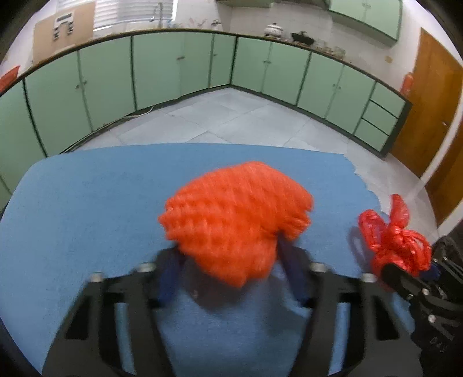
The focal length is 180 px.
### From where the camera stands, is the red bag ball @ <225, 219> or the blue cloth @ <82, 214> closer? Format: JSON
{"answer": "red bag ball"}

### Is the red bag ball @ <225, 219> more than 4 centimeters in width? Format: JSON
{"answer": true}

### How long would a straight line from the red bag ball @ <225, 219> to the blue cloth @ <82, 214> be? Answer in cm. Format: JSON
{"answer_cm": 15.2}

